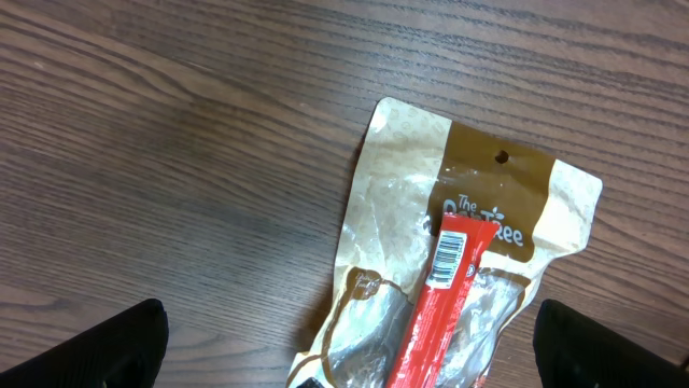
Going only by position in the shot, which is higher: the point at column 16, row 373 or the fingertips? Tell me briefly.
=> In the shot, the fingertips appear higher than the point at column 16, row 373.
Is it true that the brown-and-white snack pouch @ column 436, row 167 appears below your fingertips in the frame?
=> No.
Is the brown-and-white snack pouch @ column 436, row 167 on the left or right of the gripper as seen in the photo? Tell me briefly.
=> From what I can see, right.
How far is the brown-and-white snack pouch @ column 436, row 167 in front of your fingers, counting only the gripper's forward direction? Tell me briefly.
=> Roughly 11.5 centimetres ahead of the tips.
